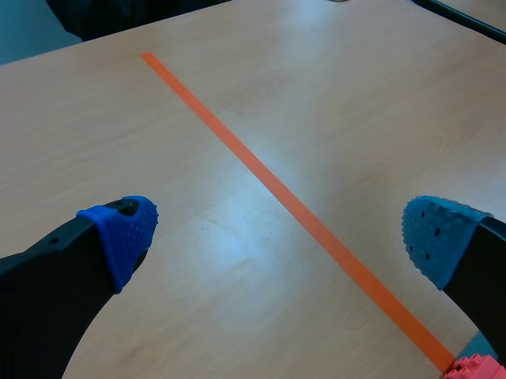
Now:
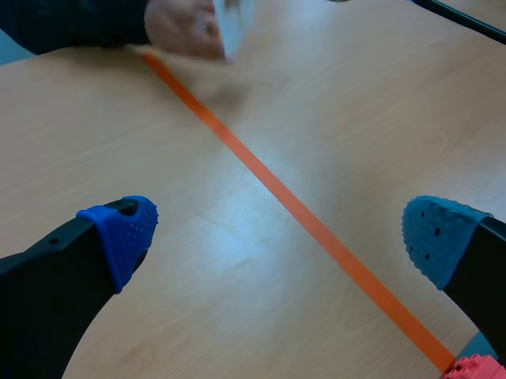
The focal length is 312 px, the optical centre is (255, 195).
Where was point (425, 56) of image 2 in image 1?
[425, 56]
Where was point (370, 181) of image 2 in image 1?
[370, 182]
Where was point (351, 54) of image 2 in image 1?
[351, 53]
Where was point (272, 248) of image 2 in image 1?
[272, 248]
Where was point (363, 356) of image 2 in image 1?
[363, 356]
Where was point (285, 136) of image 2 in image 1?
[285, 135]
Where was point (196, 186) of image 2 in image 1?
[196, 186]
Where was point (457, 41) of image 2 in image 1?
[457, 41]
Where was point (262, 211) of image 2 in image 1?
[262, 211]
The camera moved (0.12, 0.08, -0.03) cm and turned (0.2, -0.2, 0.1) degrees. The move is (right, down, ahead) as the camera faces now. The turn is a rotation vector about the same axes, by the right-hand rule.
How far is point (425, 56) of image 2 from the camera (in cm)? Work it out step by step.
Match in image 1: (425, 56)
Lens distortion: small
With the camera's turn undone = (425, 56) rotated by (-0.2, 0.2, -0.1) degrees = (426, 57)
Parallax in x = 426 - 425 = 1 px, too small to triangulate
Estimated depth: about 52.1 cm
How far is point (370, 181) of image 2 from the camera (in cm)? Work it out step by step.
Match in image 1: (370, 182)
Lens distortion: small
With the camera's turn undone = (370, 182) rotated by (-0.2, 0.2, -0.1) degrees = (371, 183)
Parallax in y = 183 - 181 = 2 px, too small to triangulate
Estimated depth: about 37.0 cm
